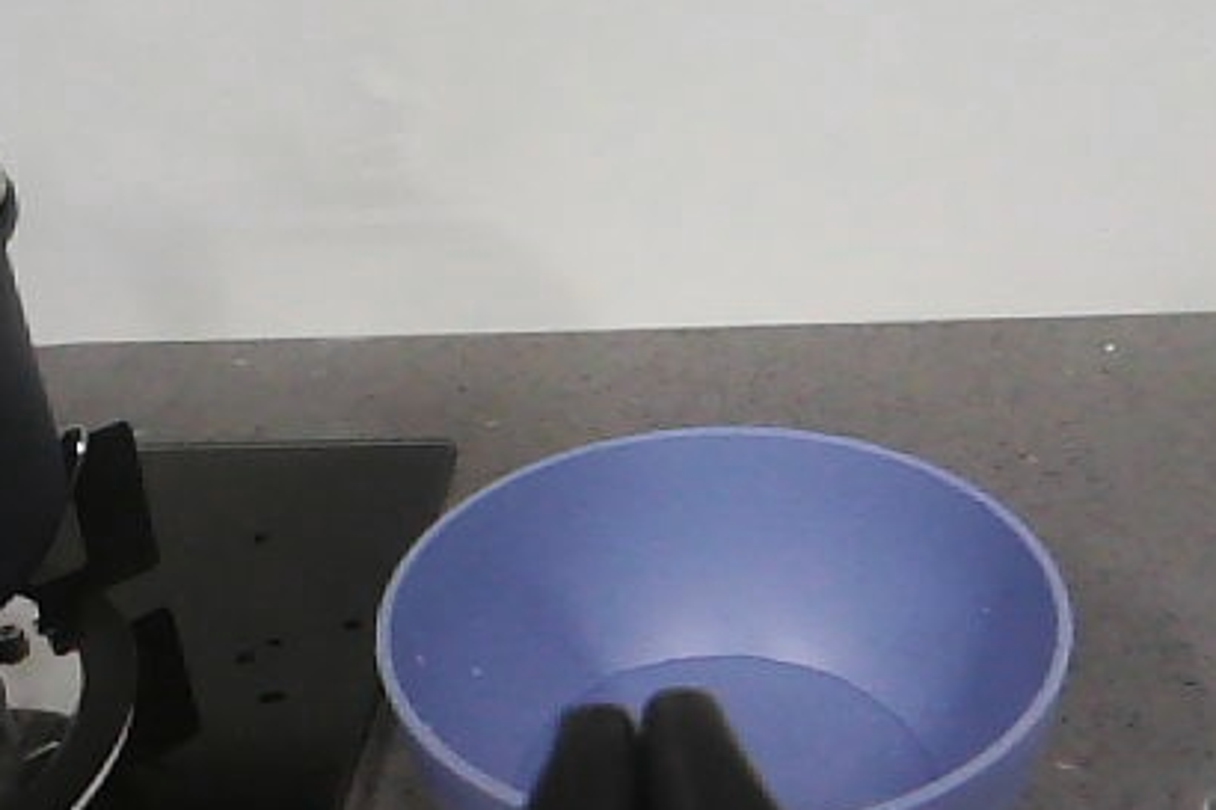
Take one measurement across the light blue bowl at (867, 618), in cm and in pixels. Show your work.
True size ≈ 14.4 cm
Opposite edges: (385, 602), (1052, 713)
Size in pixels = sqrt((1052 - 385)^2 + (713 - 602)^2) = 676 px
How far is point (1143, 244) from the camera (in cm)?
58.8
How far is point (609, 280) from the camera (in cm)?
61.0
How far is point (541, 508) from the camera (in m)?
0.38
